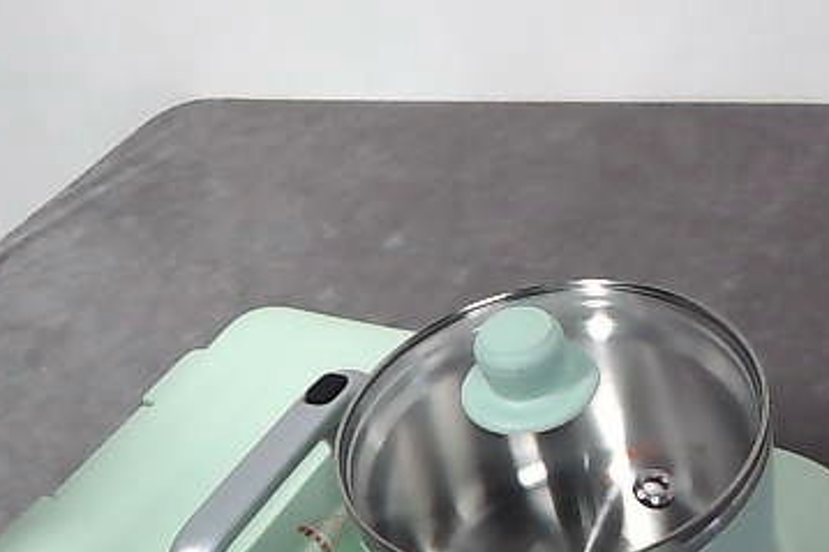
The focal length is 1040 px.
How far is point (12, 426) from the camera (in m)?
0.77
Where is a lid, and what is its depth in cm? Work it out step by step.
Position in the image: (564, 435)
Edge pixels: (339, 473), (767, 402)
Span in pixels = sqrt((767 - 339)**2 + (473 - 402)**2) = 434 px
True span ~ 15.4 cm
Distance from the camera = focal length * true span / span in pixels = 1040 * 15.4 / 434 = 36.9 cm
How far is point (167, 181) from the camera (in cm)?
99.4
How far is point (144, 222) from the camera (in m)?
0.95
